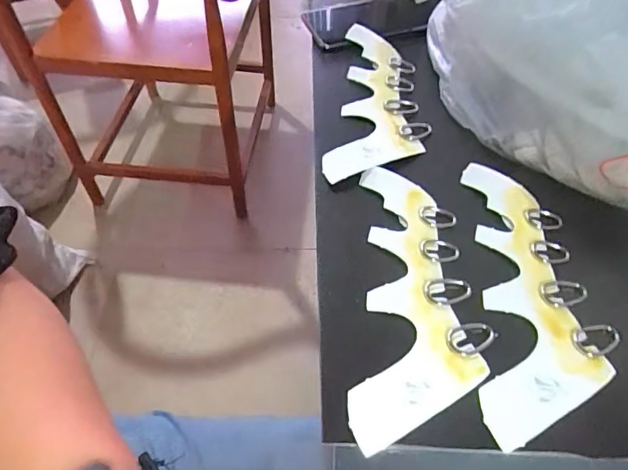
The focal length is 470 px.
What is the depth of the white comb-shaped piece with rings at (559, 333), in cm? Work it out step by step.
Endpoints: (462, 172), (561, 418)
Physical size ≈ 18.6 cm
Size in pixels = sqrt((561 - 462)^2 + (418 - 172)^2) = 265 px
Distance = focal length * physical size / size in pixels = 470 * 18.6 / 265 = 33.0 cm
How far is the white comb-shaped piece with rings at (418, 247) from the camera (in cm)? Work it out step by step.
Endpoints: (385, 169), (369, 457)
Physical size ≈ 20.1 cm
Size in pixels = sqrt((385 - 369)^2 + (457 - 169)^2) = 288 px
Distance = focal length * physical size / size in pixels = 470 * 20.1 / 288 = 32.8 cm
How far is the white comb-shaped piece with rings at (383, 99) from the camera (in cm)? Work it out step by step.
Endpoints: (363, 25), (333, 184)
Physical size ≈ 15.4 cm
Size in pixels = sqrt((363 - 333)^2 + (184 - 25)^2) = 162 px
Distance = focal length * physical size / size in pixels = 470 * 15.4 / 162 = 44.7 cm
